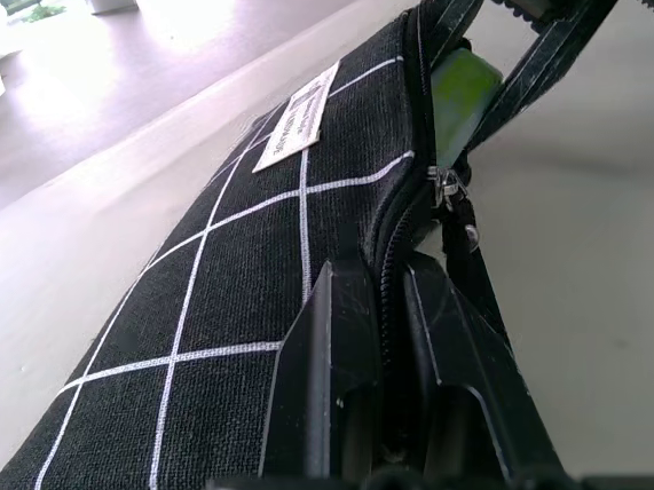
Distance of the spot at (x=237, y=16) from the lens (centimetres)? 47.0 centimetres from the camera.
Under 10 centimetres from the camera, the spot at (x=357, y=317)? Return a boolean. true
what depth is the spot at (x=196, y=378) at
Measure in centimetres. Roughly 10.6 centimetres from the viewpoint.
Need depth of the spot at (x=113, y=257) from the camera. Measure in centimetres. Somewhere near 20.2 centimetres.
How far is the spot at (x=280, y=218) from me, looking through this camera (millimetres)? It's 126 millimetres away.
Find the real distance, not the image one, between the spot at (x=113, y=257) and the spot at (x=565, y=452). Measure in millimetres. Looks like 186 millimetres.
